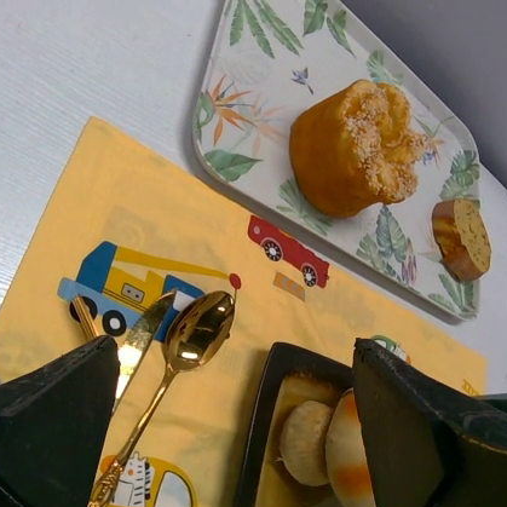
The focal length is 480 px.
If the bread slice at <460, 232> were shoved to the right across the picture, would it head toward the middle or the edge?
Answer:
the edge
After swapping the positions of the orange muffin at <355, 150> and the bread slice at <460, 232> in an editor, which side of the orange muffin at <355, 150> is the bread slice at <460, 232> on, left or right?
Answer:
left
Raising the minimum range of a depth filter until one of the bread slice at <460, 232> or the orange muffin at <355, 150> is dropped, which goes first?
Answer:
the orange muffin
